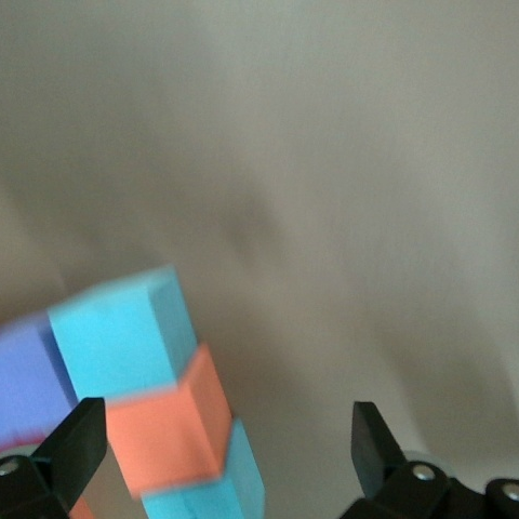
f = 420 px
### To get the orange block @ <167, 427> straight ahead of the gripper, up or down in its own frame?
In the tool frame, the vertical direction toward the orange block @ <167, 427> is down.

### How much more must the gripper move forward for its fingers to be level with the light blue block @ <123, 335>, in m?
0.071 m forward.

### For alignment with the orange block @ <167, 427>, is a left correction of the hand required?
Yep

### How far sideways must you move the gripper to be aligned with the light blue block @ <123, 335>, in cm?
6.4 cm left to line up with the light blue block @ <123, 335>.

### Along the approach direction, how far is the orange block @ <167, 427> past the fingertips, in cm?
The orange block @ <167, 427> is 7.3 cm ahead.

